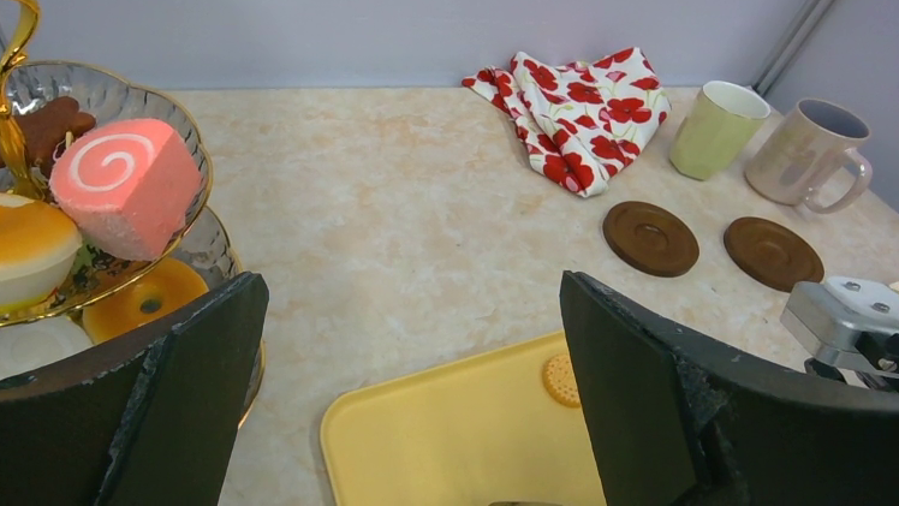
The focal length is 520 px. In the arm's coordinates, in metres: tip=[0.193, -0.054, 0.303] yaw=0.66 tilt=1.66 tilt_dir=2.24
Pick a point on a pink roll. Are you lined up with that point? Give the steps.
Pink roll: pixel (124, 184)
Going straight down, the gripper lands: below the picture
Error right in the picture: about -0.114 m
Error up in the picture: about 0.067 m
Picture right, in the arm's axes = (cos(yaw), sin(yaw)) = (cos(0.66), sin(0.66)) = (0.790, 0.613)
Picture up, in the arm's axes = (-sin(yaw), cos(yaw)) = (-0.613, 0.790)
Move = error right * picture right + error up * picture up = -0.114 * (0.790, 0.613) + 0.067 * (-0.613, 0.790) = (-0.131, -0.017) m
New position = tip + move = (0.193, -0.054) + (-0.131, -0.017) = (0.062, -0.071) m
Length of the move = sqrt((-0.131)^2 + (-0.017)^2) = 0.132 m
Lined up (within 0.02 m)? 0.132 >= 0.02, so no
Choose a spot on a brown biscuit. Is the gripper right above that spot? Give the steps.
Brown biscuit: pixel (60, 118)
Going straight down, the gripper lands: below the picture
Error right in the picture: about -0.166 m
Error up in the picture: about 0.119 m
Picture right, in the arm's axes = (cos(yaw), sin(yaw)) = (cos(0.66), sin(0.66)) = (0.790, 0.613)
Picture up, in the arm's axes = (-sin(yaw), cos(yaw)) = (-0.613, 0.790)
Move = error right * picture right + error up * picture up = -0.166 * (0.790, 0.613) + 0.119 * (-0.613, 0.790) = (-0.204, -0.008) m
New position = tip + move = (0.193, -0.054) + (-0.204, -0.008) = (-0.011, -0.062) m
Length of the move = sqrt((-0.204)^2 + (-0.008)^2) = 0.204 m
Lined up (within 0.02 m)? 0.204 >= 0.02, so no
